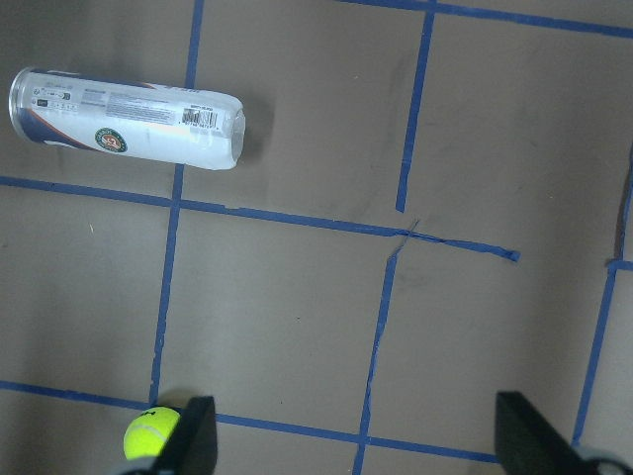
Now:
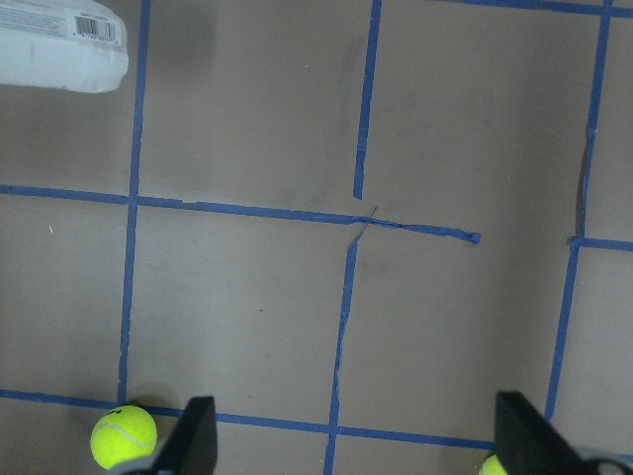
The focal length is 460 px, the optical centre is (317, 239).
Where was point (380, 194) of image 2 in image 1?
[422, 208]
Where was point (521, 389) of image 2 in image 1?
[552, 407]
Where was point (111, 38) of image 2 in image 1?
moved
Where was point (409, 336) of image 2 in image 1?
[444, 351]
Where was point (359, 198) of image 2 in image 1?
[401, 211]
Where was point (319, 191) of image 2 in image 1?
[362, 202]
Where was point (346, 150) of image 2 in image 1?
[391, 163]
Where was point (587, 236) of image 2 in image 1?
[625, 258]
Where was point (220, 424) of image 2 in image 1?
[251, 429]
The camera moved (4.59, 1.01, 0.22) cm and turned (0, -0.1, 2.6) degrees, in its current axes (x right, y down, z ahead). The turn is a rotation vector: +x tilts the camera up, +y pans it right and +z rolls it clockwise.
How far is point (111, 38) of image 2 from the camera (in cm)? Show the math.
Same point in image 1: it moved, so can't triangulate
Depth by eye ≈ 35.0 cm
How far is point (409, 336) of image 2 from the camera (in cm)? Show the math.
Same point in image 1: (444, 351)
Lens distortion: small
Without the rotation = (444, 351) rotated by (0, 0.1, -2.6) degrees = (450, 345)
Parallax in x = 450 - 409 = 41 px
Pixels from centre = 450 - 317 = 133 px
Depth = (focal length * move right - pixels from centre * move ahead) / parallax = (460 * 4.59 - 133 * 0.22) / 41 = (2111.4 - 29.26) / 41 = 2082.14 / 41 = 50.8 cm
